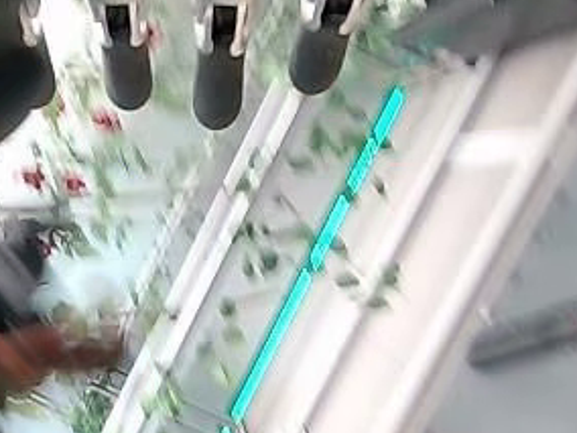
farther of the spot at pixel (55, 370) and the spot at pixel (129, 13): the spot at pixel (55, 370)
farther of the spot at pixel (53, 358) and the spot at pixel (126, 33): the spot at pixel (53, 358)
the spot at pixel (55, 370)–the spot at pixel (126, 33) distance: 106mm
